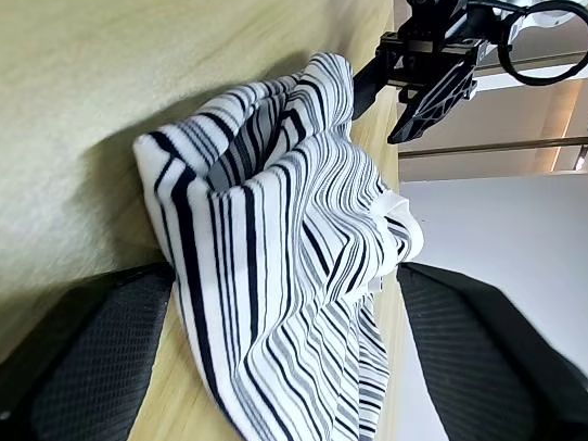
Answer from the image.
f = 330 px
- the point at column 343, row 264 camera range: 16.6 cm
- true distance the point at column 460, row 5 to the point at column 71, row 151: 29.0 cm
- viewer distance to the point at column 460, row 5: 25.9 cm
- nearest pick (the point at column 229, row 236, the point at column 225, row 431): the point at column 229, row 236
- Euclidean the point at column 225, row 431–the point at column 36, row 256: 9.0 cm
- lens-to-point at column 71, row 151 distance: 7.6 cm
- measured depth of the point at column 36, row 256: 6.7 cm
